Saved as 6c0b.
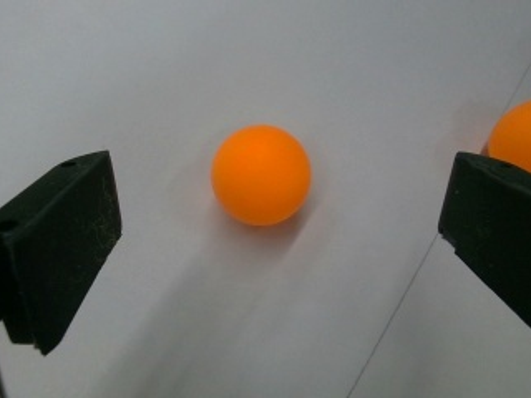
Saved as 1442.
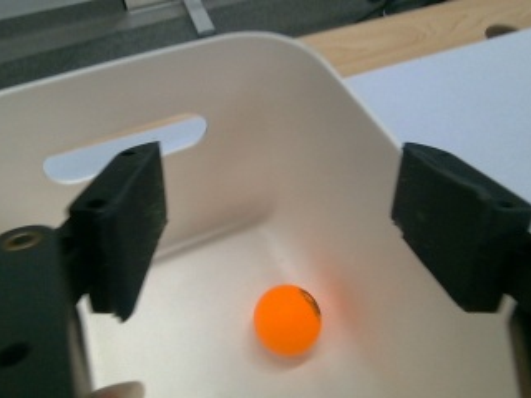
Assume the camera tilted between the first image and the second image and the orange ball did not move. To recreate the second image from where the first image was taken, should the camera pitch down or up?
up
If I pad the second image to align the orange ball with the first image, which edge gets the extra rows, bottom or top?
bottom
